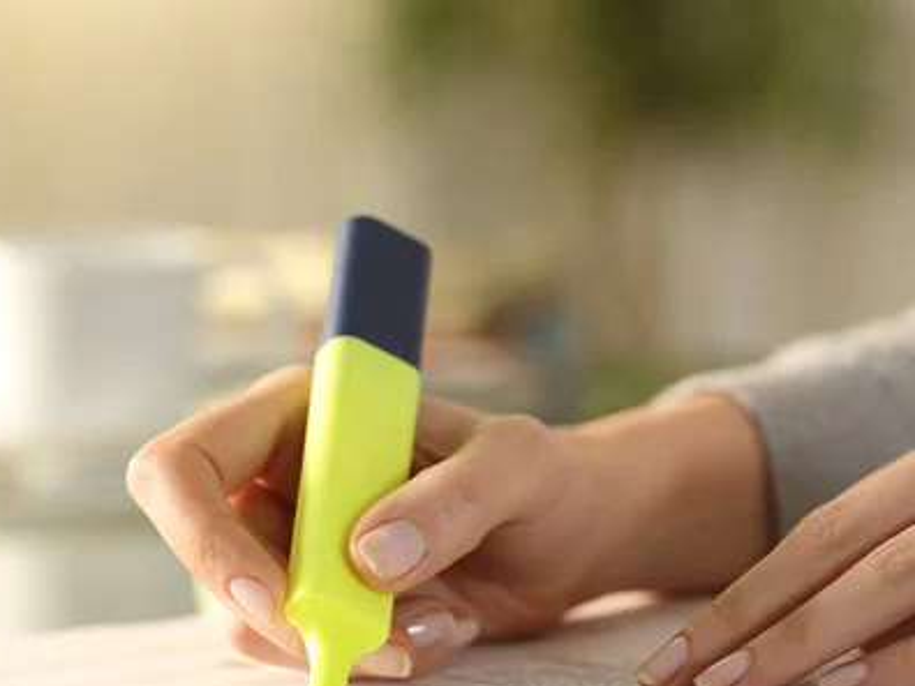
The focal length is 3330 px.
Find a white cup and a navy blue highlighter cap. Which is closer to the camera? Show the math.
White cup: pixel (86, 333), depth ≈ 121.5 cm
Navy blue highlighter cap: pixel (380, 289), depth ≈ 76.5 cm
Depths: 76.5 < 121.5
Answer: navy blue highlighter cap
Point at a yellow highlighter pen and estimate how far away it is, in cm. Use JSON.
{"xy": [354, 449], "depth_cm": 75.4}
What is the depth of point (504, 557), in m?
0.841
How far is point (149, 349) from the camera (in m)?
1.225
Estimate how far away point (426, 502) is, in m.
0.761
